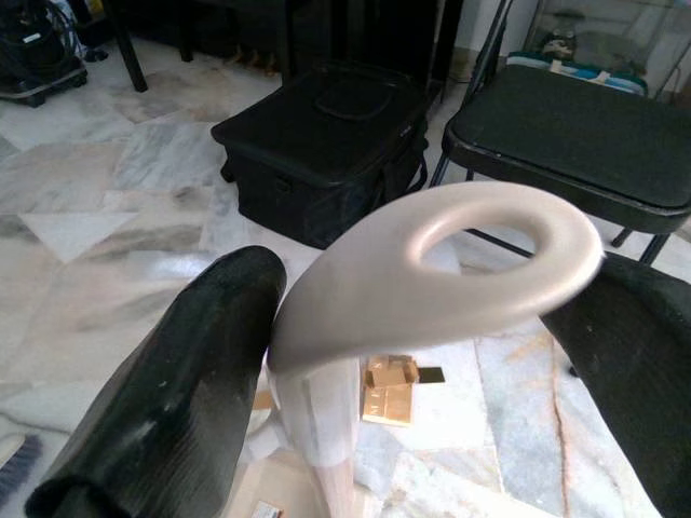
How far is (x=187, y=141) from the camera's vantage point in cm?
129.6

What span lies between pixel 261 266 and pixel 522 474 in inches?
31.63

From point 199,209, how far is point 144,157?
0.30m

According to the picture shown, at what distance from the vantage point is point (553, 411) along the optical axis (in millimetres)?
800

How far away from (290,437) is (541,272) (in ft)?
0.27

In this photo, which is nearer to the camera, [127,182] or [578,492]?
[578,492]

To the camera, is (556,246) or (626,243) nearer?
(556,246)

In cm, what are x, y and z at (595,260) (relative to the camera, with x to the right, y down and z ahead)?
(4.1, 0.2, 7.2)

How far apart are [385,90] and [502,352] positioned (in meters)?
0.68

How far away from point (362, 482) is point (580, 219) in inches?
29.12

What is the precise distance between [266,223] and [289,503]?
614 millimetres

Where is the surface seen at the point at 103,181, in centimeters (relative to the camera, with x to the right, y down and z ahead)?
(-67.2, -18.4, 117.2)

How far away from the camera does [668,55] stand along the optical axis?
1.24 meters

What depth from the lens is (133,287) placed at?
95.0 cm

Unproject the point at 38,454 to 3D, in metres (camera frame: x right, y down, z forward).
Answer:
(-0.533, 0.353, 0.734)

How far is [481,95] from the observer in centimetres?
77.0

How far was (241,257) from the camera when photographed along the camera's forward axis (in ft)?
0.29

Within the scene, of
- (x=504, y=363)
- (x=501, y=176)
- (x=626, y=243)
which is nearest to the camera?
(x=501, y=176)

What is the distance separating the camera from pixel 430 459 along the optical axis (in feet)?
2.42

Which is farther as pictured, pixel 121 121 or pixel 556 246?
pixel 121 121

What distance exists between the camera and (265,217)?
1043 millimetres

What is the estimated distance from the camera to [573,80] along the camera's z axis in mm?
853

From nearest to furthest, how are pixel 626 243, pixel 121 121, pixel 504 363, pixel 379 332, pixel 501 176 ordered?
pixel 379 332, pixel 501 176, pixel 504 363, pixel 626 243, pixel 121 121
